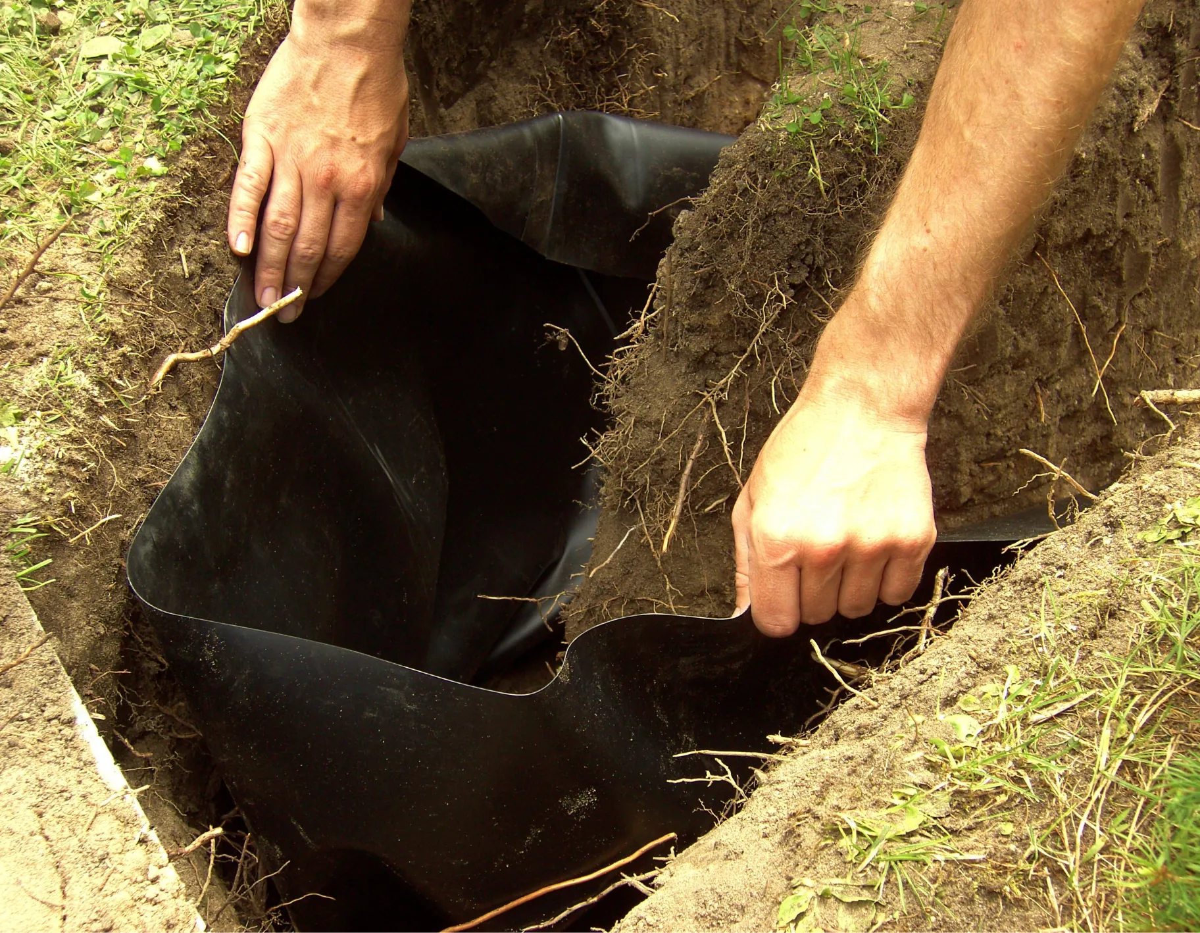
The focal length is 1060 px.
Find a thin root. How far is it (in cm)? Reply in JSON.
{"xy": [225, 339], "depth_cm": 59.0}
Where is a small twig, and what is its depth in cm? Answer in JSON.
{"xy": [562, 885], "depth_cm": 55.7}
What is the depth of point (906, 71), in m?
0.683
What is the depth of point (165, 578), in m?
0.552
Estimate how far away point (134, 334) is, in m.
0.616
